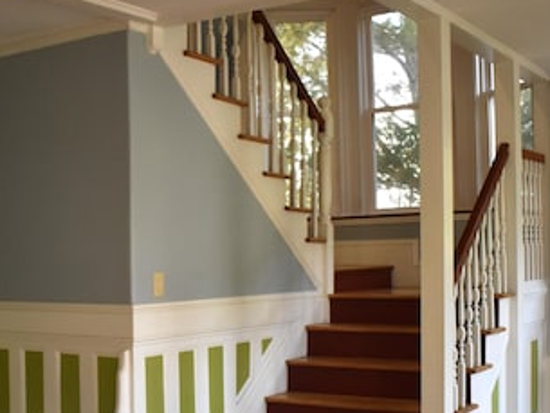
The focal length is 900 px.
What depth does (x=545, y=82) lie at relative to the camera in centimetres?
627

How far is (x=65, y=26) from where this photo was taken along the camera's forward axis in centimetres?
434

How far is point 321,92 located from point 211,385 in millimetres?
3452

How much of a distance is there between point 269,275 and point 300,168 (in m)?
0.80

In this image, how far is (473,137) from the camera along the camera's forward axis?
6852mm

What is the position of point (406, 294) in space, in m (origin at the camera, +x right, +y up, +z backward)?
(0.80, -0.55, -5.67)

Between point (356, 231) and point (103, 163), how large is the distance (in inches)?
119

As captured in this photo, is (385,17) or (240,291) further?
(385,17)

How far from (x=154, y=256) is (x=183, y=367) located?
0.60 metres

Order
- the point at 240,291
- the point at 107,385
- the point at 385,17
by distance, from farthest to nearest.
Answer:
the point at 385,17, the point at 240,291, the point at 107,385

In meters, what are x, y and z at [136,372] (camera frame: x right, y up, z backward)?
(-0.65, -0.78, -4.16)

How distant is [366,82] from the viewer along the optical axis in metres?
7.34

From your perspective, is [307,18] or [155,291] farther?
[307,18]

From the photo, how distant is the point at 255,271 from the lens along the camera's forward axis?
5.07 metres

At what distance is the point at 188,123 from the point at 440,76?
1245 mm

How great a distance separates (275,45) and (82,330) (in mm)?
2172

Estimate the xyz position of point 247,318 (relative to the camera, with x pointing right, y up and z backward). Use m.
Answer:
(-0.15, -0.62, -4.98)

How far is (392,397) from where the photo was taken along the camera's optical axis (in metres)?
5.01

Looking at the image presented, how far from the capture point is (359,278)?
20.5ft

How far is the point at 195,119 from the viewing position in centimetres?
468

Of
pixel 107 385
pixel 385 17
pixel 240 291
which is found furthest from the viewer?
pixel 385 17

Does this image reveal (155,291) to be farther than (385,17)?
No

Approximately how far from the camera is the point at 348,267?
648 cm
